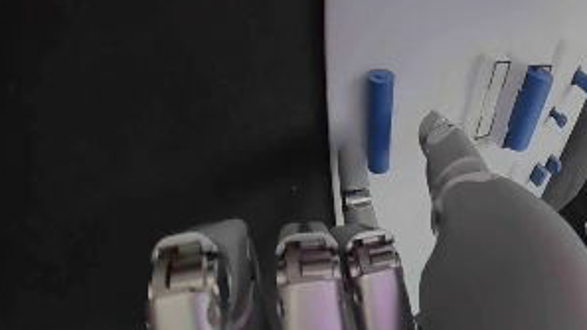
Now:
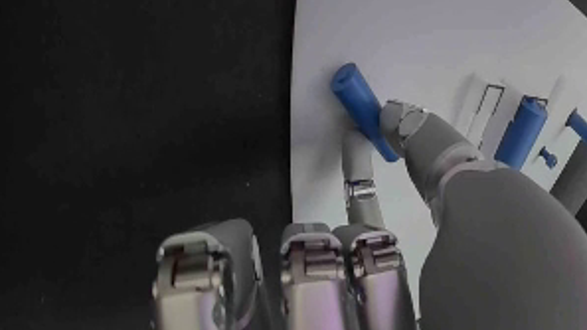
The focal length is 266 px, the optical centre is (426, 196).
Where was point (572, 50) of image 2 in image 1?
[570, 14]
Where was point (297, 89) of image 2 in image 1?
[332, 99]
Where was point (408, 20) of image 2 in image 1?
[421, 20]
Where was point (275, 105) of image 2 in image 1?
[313, 116]
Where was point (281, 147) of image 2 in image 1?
[321, 151]
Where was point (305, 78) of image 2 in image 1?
[338, 88]
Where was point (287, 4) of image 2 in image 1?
[316, 27]
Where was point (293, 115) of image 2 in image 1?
[330, 122]
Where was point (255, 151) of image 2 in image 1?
[299, 159]
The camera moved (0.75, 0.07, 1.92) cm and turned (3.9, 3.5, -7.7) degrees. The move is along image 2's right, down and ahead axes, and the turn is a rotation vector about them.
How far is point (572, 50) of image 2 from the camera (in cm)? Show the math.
Match in image 1: (570, 14)
Lens distortion: too large to triangulate
Depth by eye ≈ 21.4 cm
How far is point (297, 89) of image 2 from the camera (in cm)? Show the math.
Match in image 1: (332, 99)
Lens distortion: too large to triangulate
Depth by eye ≈ 10.8 cm
